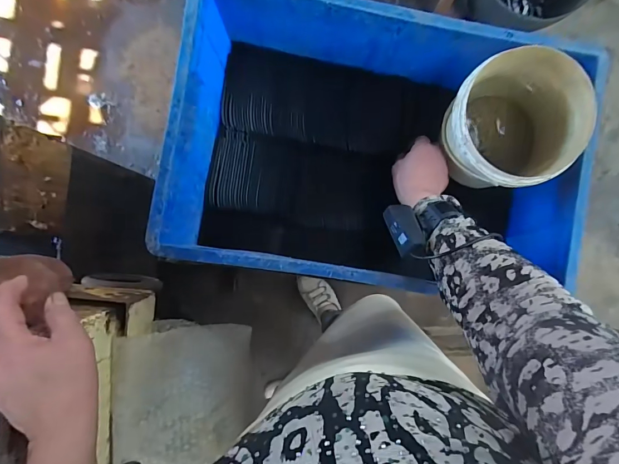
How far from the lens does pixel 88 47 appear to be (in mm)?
1251

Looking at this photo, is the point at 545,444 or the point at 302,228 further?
the point at 302,228

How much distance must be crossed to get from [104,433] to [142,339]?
116 millimetres

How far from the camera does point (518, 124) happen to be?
533 mm

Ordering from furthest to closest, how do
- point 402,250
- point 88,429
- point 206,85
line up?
point 206,85 > point 402,250 > point 88,429

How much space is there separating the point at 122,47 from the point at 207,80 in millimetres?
968

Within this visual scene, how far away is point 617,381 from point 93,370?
375 millimetres

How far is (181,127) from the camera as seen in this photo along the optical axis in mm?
442

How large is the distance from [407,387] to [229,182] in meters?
0.43

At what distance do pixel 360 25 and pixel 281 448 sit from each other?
478 millimetres

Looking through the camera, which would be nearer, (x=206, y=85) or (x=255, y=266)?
(x=255, y=266)

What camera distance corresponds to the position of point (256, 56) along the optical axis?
565 millimetres

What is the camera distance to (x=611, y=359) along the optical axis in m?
0.18

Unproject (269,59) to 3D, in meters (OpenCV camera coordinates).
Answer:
(-0.060, -0.263, 0.566)

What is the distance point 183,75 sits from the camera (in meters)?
0.44

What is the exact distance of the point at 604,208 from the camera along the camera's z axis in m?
1.30

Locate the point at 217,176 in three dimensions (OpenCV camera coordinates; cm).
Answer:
(-13.8, -8.2, 55.4)

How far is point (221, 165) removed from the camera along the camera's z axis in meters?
0.56

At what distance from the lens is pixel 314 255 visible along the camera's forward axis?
57.3 cm

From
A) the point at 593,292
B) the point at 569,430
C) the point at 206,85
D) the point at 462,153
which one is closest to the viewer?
the point at 569,430

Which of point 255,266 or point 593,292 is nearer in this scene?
point 255,266

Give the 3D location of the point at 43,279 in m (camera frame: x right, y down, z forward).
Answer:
(-0.286, 0.053, 0.400)

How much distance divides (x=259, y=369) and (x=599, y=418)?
1.13 meters
